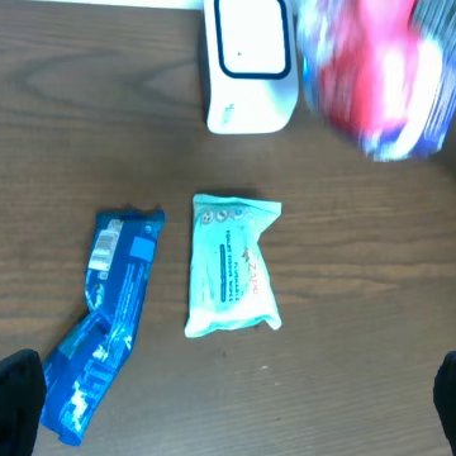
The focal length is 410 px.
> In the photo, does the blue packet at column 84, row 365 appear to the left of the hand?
Yep
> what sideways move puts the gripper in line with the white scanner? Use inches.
Right: 0.3 inches
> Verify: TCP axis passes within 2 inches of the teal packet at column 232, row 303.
Nope
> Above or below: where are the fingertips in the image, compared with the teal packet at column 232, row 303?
Below
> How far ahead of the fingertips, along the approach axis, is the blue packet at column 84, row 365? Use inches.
6.2 inches
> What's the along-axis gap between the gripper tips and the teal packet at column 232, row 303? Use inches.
8.2 inches
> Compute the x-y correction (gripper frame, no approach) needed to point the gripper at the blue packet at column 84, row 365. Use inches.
Left: 4.5 inches, then down: 6.0 inches
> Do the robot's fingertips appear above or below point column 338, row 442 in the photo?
Above
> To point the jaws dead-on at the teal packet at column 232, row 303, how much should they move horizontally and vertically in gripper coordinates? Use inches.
Left: 0.2 inches, then down: 5.3 inches
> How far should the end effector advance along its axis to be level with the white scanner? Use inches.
13.8 inches
